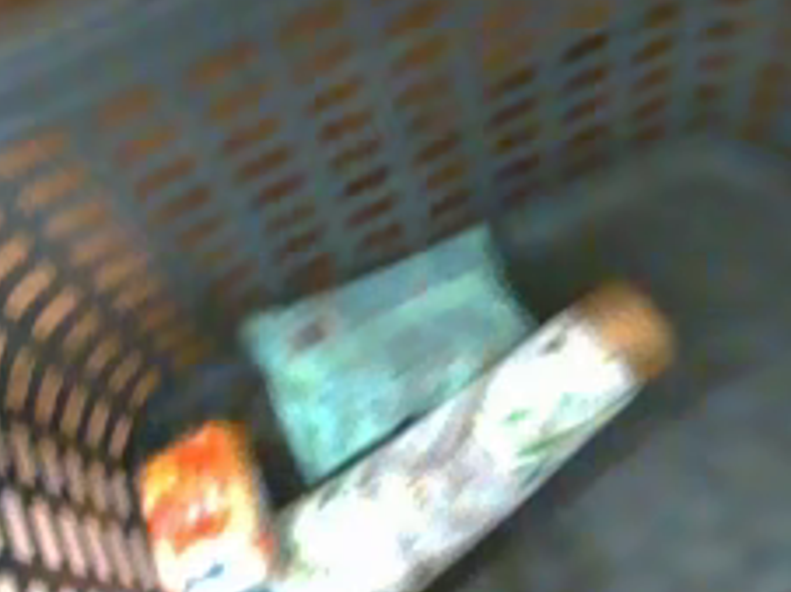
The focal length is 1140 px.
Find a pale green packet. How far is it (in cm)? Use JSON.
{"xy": [376, 348], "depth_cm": 53.1}
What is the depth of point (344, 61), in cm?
42.8
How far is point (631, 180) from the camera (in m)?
0.575
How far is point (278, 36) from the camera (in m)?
0.403
